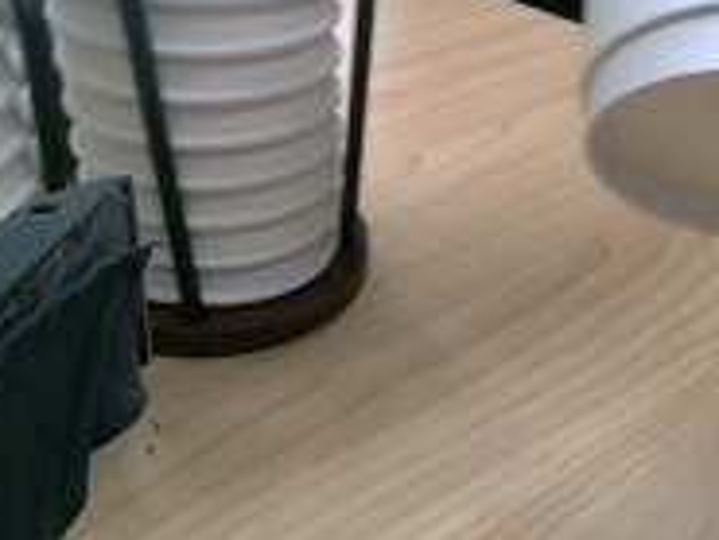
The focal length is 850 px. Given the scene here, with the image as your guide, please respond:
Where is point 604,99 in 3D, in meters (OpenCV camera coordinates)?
(0.038, -0.027, 0.128)

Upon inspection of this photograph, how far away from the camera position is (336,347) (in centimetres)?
28.1

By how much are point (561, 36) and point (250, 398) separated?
0.366 m

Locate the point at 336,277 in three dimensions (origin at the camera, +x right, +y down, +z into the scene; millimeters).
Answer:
(-7, 2, 294)

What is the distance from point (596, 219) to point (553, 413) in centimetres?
11.7

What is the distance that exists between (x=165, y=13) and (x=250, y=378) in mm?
113

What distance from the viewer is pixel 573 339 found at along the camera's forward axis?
283 millimetres

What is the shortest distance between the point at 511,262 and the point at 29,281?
0.843ft

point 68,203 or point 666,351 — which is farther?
point 666,351

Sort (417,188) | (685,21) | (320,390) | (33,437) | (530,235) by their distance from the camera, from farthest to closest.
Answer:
(417,188), (530,235), (320,390), (685,21), (33,437)

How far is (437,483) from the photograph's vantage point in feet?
0.768

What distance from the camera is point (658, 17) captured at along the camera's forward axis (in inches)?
4.72

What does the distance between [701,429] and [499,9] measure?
399 millimetres

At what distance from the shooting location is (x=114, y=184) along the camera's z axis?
0.322 ft

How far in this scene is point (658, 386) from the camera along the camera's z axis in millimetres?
263

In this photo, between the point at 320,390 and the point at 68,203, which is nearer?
the point at 68,203

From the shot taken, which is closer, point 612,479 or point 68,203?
point 68,203

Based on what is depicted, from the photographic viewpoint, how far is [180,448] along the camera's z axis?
247 mm

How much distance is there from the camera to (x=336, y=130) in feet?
0.907

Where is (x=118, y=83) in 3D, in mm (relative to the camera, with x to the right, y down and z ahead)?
(-67, -52, 237)

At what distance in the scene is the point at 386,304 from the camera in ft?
0.980

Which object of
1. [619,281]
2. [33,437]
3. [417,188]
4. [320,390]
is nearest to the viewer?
[33,437]

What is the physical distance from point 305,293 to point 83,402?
0.655ft
